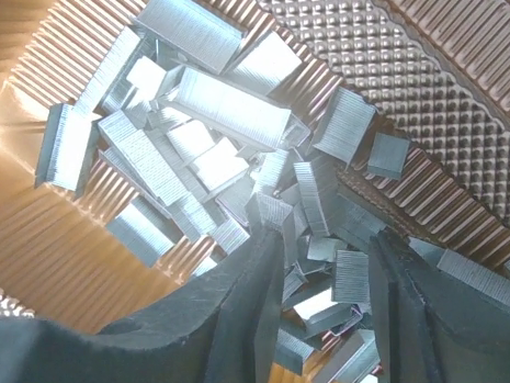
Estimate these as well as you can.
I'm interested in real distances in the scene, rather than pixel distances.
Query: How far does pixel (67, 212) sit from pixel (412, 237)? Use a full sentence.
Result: Measured point to point, pixel (412, 237) and pixel (67, 212) are 10.9 centimetres apart.
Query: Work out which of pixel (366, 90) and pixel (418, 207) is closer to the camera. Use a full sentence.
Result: Of the two, pixel (366, 90) and pixel (418, 207), the one nearest the camera is pixel (366, 90).
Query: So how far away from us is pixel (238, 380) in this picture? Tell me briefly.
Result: Measured from the camera, pixel (238, 380) is 9.3 centimetres away.
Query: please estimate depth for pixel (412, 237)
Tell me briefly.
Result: From the lens, pixel (412, 237) is about 14.6 centimetres away.
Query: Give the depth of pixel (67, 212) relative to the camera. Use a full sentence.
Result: The distance between the camera and pixel (67, 212) comes out to 16.0 centimetres.
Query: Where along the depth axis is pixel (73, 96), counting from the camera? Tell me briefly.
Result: Pixel (73, 96) lies at roughly 15.4 centimetres from the camera.
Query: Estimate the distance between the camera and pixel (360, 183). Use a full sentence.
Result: The distance between the camera and pixel (360, 183) comes out to 14.4 centimetres.
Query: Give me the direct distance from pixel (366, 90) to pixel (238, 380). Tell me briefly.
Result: The 3D distance between pixel (366, 90) and pixel (238, 380) comes to 6.2 centimetres.
